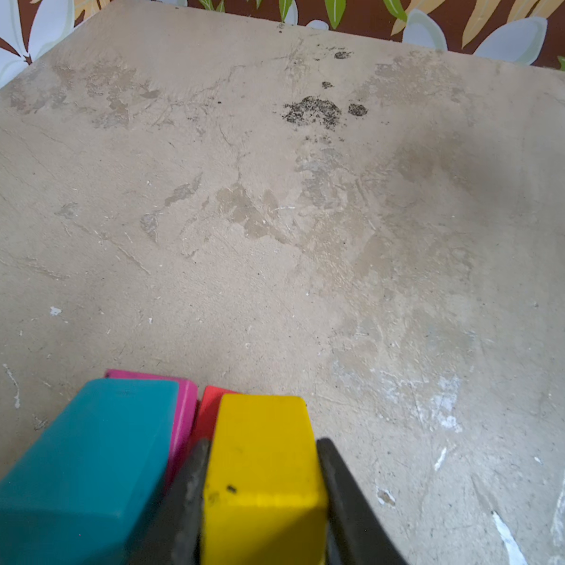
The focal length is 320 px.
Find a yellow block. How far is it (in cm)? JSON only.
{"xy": [266, 493], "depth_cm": 7.3}
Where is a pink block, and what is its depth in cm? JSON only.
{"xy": [187, 393], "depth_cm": 10.1}
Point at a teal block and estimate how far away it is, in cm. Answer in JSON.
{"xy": [68, 511], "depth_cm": 6.4}
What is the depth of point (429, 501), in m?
0.159
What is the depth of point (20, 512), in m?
0.063
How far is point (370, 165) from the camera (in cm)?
27.5
